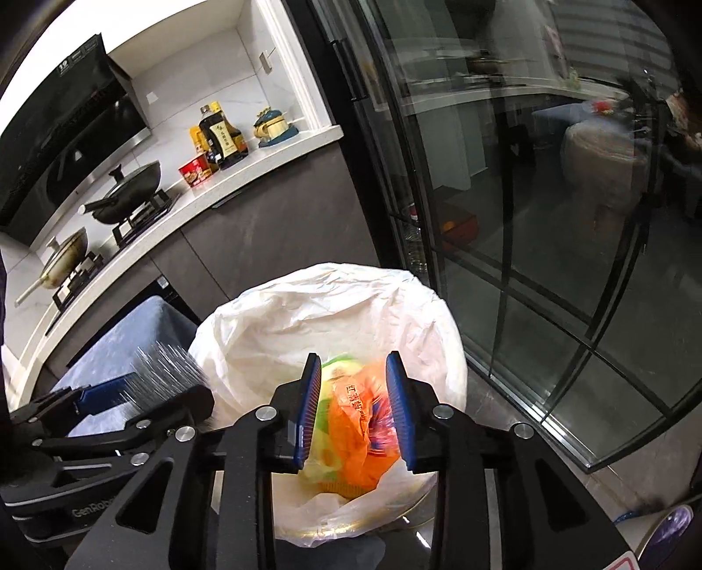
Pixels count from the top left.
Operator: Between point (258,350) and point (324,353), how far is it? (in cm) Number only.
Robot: 8.9
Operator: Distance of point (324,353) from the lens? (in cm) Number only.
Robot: 34.2
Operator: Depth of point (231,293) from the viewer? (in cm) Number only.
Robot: 77.7
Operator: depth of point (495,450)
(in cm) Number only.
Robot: 6.2
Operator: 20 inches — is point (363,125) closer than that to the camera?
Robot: no
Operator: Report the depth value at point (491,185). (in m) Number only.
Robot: 0.436
